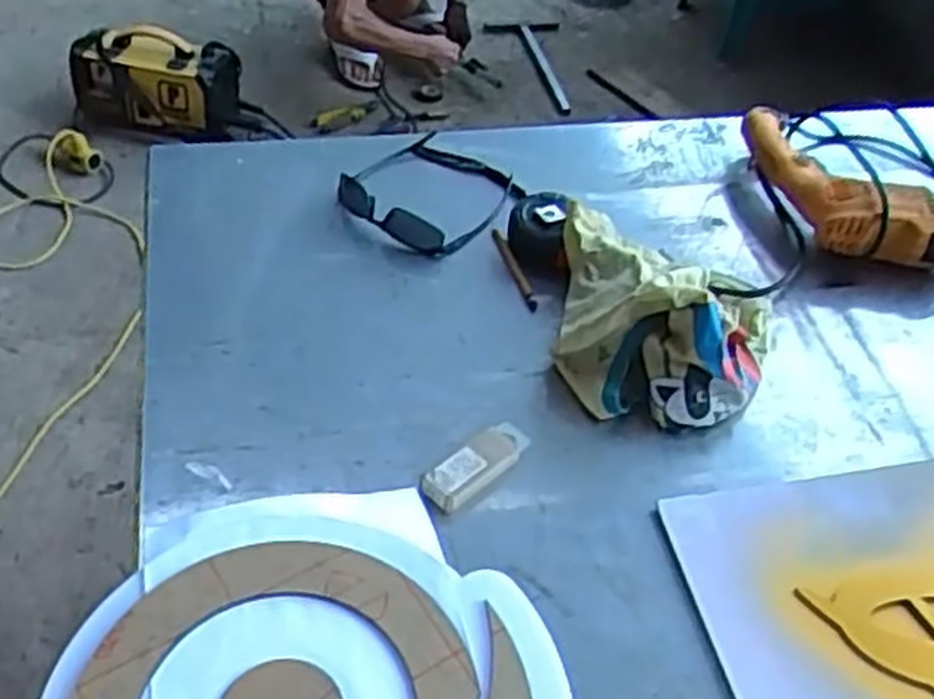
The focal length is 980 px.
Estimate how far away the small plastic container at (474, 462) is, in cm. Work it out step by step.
Edges: (430, 500), (521, 432)
True size ~ 9.1 cm
Apparent size = sqrt((521 - 430)**2 + (500 - 432)**2) = 114 px
Depth = focal length * true size / apparent size = 980 * 9.1 / 114 = 78.2 cm
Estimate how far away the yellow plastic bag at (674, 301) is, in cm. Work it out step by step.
Edges: (603, 213), (603, 421)
True size ~ 18.8 cm
Apparent size = 421 - 213 = 208 px
Depth = focal length * true size / apparent size = 980 * 18.8 / 208 = 88.6 cm
